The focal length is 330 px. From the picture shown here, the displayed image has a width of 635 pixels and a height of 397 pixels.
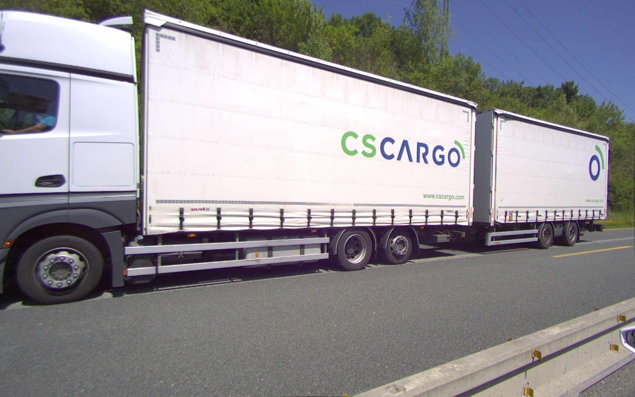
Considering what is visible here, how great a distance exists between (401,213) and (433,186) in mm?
1241

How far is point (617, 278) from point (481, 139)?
4.19m

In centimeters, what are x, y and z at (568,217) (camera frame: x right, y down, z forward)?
(904, 59, 1188)

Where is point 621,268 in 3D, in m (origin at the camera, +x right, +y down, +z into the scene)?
(6.88, 1.48, 7.44)

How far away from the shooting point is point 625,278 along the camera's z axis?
6.45 meters

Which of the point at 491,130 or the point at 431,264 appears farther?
the point at 491,130

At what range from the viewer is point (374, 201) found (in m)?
7.03

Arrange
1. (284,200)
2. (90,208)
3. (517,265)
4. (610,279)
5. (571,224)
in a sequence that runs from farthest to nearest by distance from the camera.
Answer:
(571,224) > (517,265) > (610,279) > (284,200) > (90,208)

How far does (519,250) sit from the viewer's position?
32.1ft

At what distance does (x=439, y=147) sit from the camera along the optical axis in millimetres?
8025

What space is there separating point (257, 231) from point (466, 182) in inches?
229

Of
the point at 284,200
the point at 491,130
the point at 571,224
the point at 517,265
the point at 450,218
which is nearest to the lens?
the point at 284,200

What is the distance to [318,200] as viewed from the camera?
6.31 meters

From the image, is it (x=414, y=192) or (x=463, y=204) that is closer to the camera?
(x=414, y=192)

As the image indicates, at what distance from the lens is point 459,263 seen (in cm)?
760

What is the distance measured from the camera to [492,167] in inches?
364

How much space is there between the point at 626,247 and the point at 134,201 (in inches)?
561

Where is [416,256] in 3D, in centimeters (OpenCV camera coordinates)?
(246, 135, 824)

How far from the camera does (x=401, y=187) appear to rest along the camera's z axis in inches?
291

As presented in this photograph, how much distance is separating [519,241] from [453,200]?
525 centimetres

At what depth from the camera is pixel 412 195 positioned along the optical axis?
25.0 ft

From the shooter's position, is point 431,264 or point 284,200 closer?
point 284,200

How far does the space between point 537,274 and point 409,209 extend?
2.82 meters
